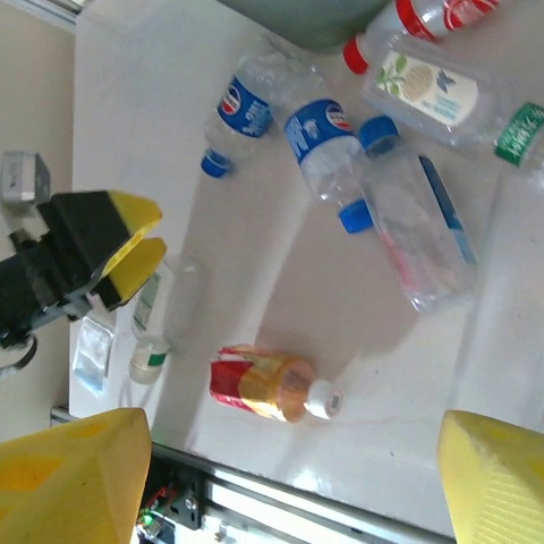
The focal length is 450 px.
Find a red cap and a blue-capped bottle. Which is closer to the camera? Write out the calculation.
Red cap: at (356, 62), depth ≈ 38.9 cm
Blue-capped bottle: at (240, 118), depth ≈ 44.2 cm
Depths: 38.9 < 44.2
Closer to the camera: red cap
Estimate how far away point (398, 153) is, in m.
0.35
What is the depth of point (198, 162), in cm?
55.7
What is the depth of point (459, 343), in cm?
34.8
